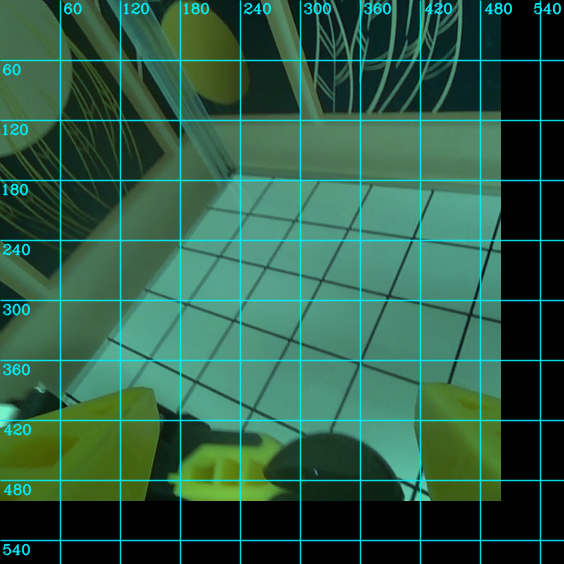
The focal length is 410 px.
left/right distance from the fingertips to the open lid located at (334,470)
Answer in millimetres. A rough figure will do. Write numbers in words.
right: seventeen millimetres
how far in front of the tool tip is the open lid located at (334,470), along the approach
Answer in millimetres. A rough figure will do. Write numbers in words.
twenty millimetres
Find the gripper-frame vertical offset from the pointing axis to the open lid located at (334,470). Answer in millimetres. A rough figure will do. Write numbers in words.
down: fifty millimetres
